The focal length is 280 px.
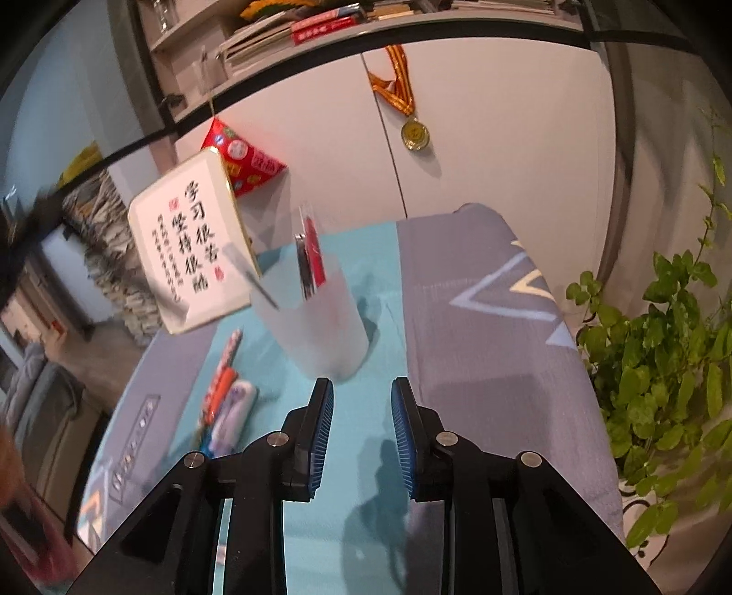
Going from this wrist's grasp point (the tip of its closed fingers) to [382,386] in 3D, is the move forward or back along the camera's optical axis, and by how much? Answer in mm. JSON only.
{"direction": "forward", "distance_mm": 101}

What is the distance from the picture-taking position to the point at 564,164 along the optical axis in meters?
0.44

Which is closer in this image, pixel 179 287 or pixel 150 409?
pixel 150 409

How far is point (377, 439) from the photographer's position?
0.20 m

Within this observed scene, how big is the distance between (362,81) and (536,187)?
1.413 feet

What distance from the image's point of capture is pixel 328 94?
1.425ft

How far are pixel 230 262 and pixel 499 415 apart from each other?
36.3cm

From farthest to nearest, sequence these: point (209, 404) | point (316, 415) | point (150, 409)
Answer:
point (150, 409) > point (209, 404) > point (316, 415)

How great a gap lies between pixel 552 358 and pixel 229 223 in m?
0.40

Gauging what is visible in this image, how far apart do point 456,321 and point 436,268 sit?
0.287 ft

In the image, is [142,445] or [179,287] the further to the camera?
[179,287]

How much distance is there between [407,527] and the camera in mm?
140

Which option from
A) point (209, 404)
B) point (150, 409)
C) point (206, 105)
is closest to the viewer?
point (209, 404)

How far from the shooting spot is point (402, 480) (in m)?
0.17

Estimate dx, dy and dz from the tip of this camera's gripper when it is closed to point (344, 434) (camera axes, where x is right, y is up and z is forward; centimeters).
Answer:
(-1.6, -5.9, 7.7)

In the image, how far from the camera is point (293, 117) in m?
0.47

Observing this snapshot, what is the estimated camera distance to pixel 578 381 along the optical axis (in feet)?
0.56

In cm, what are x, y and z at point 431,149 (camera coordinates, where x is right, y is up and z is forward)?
(13.8, 32.9, 49.2)

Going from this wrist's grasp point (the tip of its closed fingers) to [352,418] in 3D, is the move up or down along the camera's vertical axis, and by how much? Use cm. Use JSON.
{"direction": "down", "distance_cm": 4.9}

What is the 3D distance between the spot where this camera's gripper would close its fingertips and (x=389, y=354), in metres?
0.12

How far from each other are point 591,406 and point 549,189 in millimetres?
540

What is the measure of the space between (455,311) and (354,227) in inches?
17.64

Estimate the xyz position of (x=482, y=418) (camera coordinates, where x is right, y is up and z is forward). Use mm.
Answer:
(87, -78, 183)

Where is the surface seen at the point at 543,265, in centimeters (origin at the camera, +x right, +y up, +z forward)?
(47.2, 12.3, 62.3)

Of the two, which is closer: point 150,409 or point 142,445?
point 142,445

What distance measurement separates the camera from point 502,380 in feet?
0.65

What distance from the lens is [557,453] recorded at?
0.465ft
